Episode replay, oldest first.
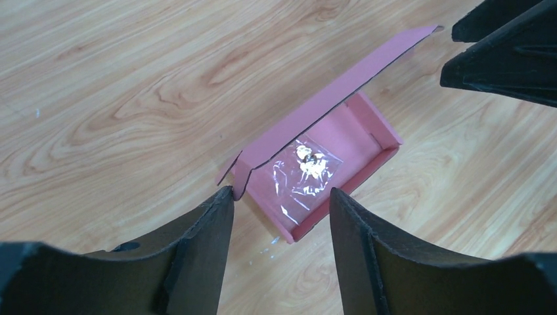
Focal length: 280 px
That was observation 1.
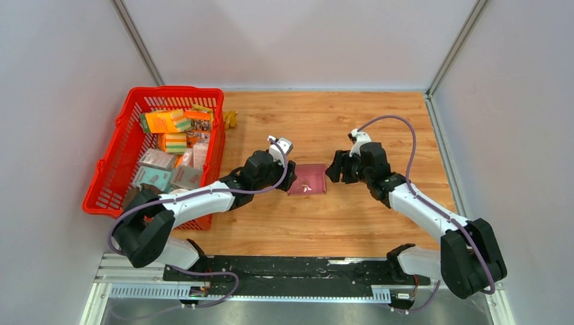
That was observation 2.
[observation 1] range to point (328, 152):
26 cm
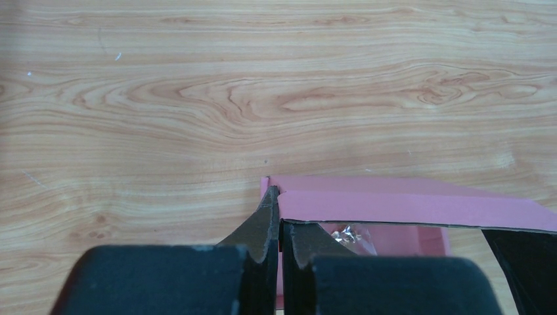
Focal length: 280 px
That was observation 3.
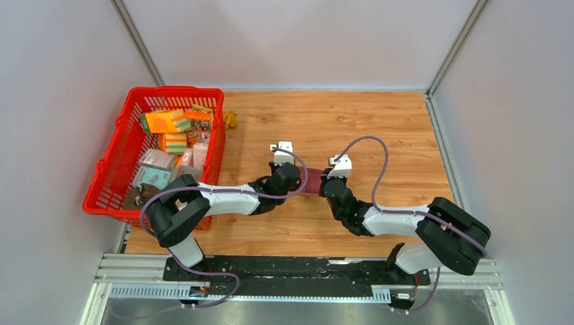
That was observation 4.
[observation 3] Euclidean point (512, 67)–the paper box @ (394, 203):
26 cm
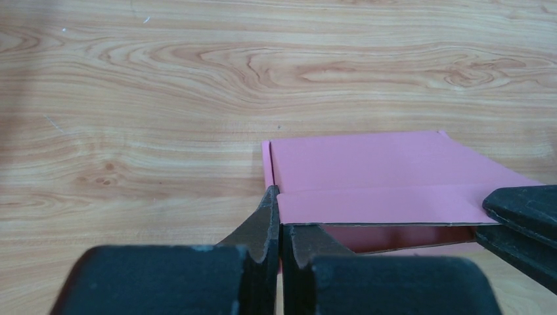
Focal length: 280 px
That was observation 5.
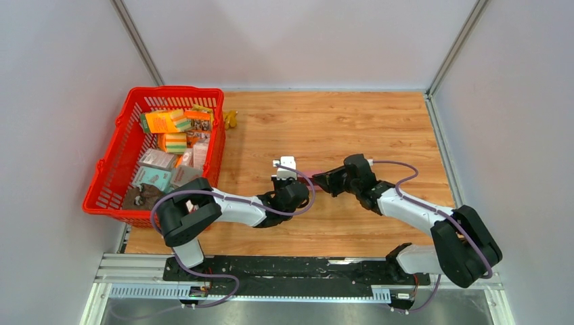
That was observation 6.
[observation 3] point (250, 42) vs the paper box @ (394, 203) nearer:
The paper box @ (394, 203)
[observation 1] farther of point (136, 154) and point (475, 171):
Point (475, 171)
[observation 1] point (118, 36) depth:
25 cm
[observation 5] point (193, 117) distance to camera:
21 cm
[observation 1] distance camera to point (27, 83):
23 cm
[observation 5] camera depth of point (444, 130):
23 cm
